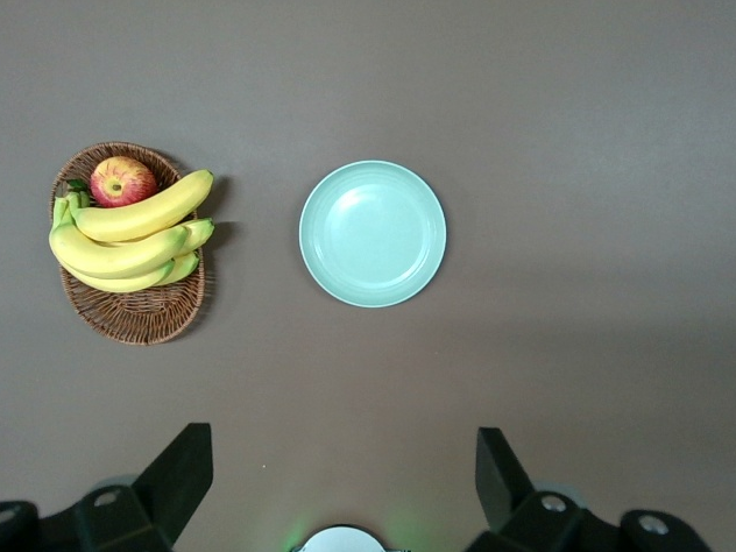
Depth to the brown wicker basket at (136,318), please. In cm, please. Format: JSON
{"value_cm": 66.0}
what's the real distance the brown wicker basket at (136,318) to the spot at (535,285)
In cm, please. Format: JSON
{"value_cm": 57.8}
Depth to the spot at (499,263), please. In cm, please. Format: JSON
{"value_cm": 63.5}
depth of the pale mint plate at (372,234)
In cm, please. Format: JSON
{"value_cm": 63.2}
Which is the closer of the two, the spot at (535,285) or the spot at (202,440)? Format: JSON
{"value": "spot at (202,440)"}
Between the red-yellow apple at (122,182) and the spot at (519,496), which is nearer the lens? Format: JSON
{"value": "spot at (519,496)"}
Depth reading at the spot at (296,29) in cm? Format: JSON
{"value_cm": 59.5}
